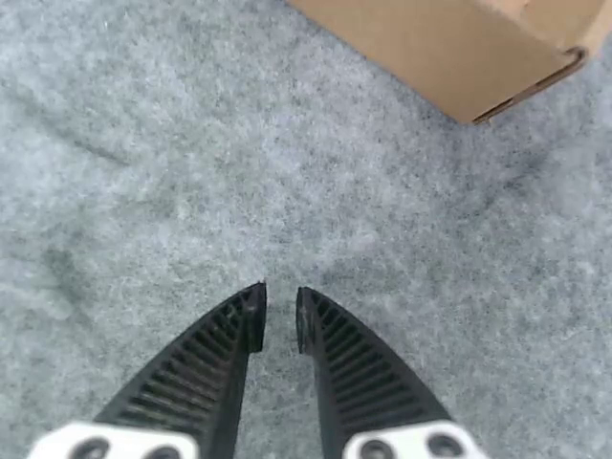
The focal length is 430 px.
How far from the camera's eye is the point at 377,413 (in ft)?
0.272

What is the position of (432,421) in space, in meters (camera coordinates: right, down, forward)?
(0.022, 0.036, 0.081)

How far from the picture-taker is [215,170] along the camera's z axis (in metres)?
0.143

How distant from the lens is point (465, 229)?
0.494 ft

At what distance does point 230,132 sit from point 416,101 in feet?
0.217

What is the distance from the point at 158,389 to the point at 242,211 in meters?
0.068

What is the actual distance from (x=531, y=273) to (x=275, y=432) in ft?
0.334

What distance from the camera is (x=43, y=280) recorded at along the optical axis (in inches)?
5.19

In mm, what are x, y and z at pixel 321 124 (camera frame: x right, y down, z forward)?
(2, -37, 149)

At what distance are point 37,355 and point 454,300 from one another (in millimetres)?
133

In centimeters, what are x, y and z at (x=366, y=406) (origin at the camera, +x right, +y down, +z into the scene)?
(1.0, 3.5, 8.5)

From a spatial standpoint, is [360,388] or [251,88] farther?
[251,88]

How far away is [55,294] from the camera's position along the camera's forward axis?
0.132 metres

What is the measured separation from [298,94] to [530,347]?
0.390 ft

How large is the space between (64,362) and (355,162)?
0.111m

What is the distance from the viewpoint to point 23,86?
0.447 feet

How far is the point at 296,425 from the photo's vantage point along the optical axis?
137 mm

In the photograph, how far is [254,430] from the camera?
0.136 m

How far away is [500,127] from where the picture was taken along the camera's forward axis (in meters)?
0.155

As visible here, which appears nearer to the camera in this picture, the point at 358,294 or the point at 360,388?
the point at 360,388
